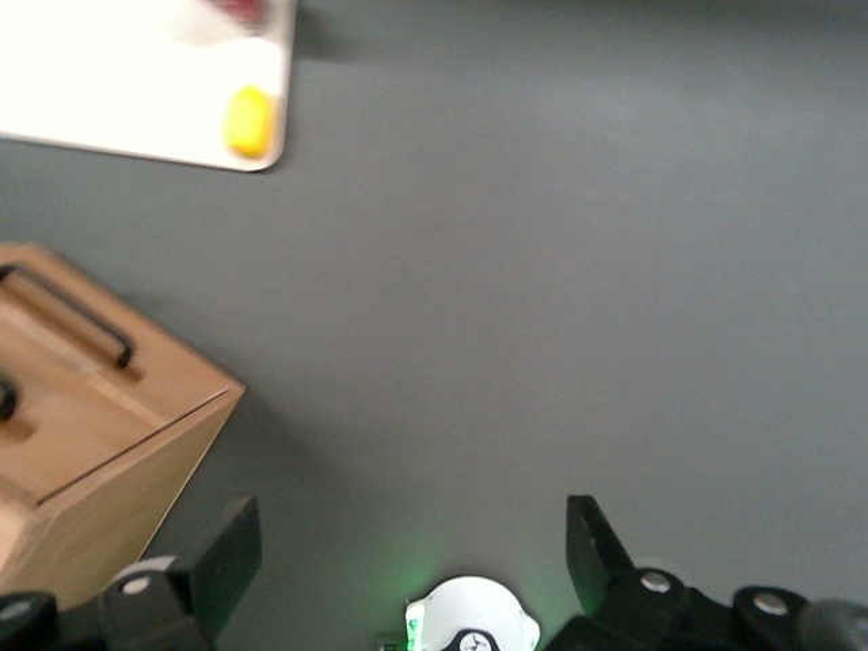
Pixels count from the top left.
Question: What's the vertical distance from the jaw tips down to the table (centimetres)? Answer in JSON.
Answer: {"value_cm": 50.1}

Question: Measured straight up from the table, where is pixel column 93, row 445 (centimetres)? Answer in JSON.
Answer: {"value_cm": 23.8}

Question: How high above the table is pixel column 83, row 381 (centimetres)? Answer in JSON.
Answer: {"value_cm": 17.7}

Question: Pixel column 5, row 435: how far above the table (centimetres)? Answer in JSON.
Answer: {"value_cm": 28.0}

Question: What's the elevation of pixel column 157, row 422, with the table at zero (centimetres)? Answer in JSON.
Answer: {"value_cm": 16.2}

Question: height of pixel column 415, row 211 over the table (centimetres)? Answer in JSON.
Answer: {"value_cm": 0.0}

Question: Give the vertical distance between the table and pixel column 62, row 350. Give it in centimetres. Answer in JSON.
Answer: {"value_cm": 15.6}

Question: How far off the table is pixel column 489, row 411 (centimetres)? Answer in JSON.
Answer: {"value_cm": 0.0}

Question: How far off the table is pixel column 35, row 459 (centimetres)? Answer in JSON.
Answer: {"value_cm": 28.3}

